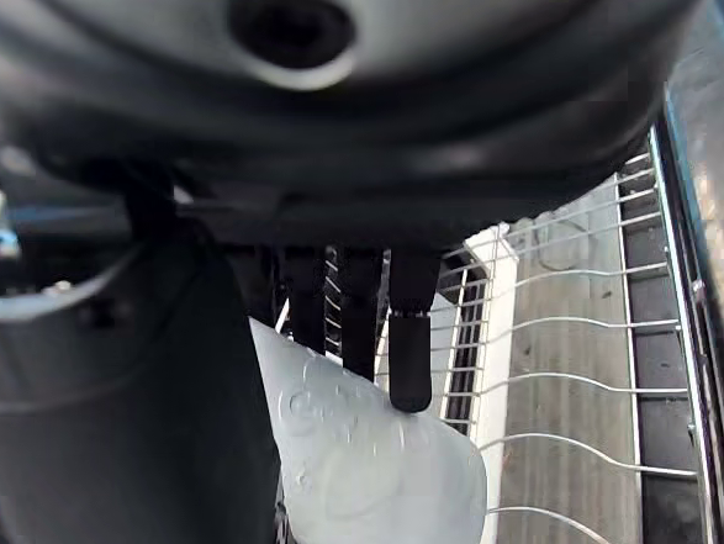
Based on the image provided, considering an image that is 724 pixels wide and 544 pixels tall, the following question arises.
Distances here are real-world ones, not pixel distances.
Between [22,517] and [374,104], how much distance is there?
0.07 metres

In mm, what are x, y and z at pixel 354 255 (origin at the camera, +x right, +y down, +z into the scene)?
(-3, -6, 138)

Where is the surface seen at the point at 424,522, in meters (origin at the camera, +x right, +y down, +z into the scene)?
(0.021, 0.085, 0.122)

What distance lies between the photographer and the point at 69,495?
0.05 meters

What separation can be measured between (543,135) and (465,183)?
13 millimetres

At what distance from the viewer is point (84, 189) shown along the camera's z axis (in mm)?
47

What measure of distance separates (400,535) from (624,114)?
5.02 inches

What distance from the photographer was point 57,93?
0.04 metres

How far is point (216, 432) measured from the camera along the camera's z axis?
58 millimetres

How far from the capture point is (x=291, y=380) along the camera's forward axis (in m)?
0.12

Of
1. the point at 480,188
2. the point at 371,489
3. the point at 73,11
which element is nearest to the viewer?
the point at 73,11

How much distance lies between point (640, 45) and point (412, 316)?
0.293 ft

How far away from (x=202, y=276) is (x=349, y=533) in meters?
0.10

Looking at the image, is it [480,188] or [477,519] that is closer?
[480,188]

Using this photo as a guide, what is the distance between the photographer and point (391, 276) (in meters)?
0.12

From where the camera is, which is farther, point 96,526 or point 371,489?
point 371,489

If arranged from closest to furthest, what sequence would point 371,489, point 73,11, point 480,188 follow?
point 73,11 < point 480,188 < point 371,489

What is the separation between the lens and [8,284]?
48 millimetres

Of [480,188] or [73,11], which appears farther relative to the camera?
[480,188]

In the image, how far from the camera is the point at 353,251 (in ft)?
0.44

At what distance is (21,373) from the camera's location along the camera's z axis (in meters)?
0.04

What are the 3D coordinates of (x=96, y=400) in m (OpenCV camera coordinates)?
(-0.034, 0.016, 0.046)

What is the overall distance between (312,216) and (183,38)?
0.03 metres
